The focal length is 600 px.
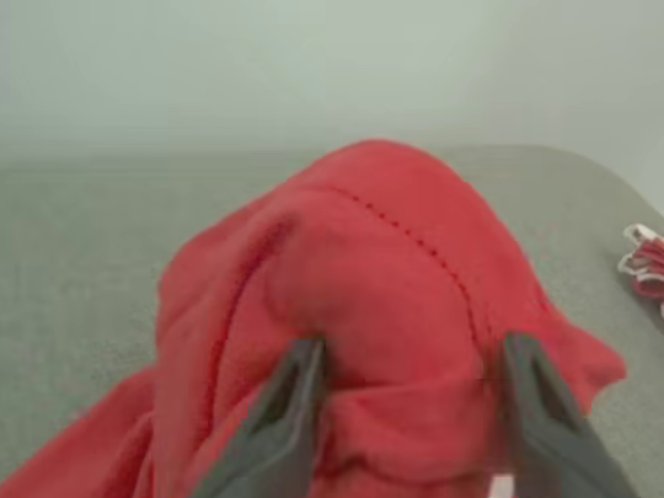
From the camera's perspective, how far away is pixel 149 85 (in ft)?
1.608

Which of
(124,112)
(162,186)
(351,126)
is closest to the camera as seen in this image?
(162,186)

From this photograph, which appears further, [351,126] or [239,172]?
[351,126]

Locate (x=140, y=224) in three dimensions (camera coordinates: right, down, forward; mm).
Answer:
(-89, -10, 296)

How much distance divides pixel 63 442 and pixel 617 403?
256 mm

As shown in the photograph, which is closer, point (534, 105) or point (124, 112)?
point (124, 112)

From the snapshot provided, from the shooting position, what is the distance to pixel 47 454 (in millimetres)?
180

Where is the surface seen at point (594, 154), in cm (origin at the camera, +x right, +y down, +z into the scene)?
(37.0, -13.5, 82.5)

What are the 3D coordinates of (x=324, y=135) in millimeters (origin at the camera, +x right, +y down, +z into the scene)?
(-6, -107, 596)

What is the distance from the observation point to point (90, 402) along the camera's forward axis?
20.8 centimetres

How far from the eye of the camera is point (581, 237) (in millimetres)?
418

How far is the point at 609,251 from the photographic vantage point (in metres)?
0.417

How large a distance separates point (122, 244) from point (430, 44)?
404 millimetres

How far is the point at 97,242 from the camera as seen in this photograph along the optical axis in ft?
0.910

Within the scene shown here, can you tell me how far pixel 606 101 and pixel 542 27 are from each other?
0.186 m

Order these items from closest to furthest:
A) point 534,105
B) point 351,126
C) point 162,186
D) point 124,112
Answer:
point 162,186
point 124,112
point 351,126
point 534,105

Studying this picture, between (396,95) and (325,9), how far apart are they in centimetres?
12.0

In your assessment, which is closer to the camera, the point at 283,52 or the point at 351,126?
the point at 283,52

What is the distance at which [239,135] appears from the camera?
0.553 m

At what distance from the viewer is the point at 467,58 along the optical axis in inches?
24.11

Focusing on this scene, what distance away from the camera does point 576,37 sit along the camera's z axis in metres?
0.661

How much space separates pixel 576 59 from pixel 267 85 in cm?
37.2
